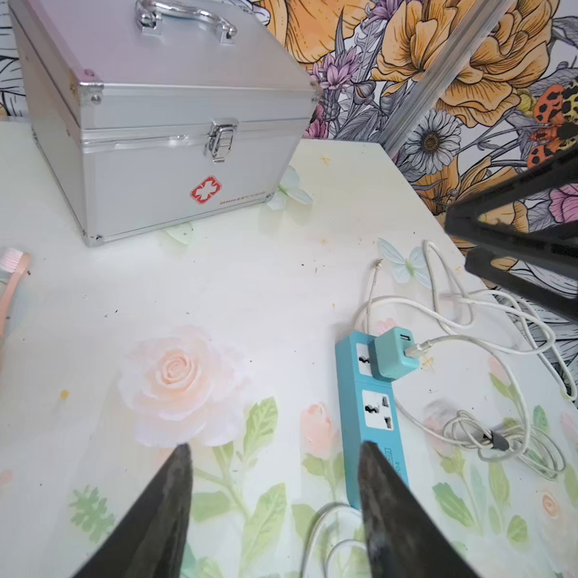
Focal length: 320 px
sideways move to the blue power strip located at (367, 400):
Right: 3.6 inches
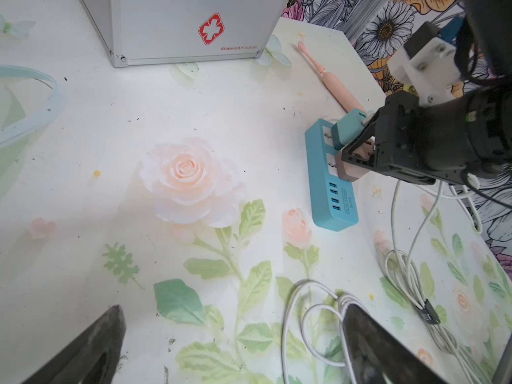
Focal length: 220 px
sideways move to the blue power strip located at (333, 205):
Right: 4.9 inches
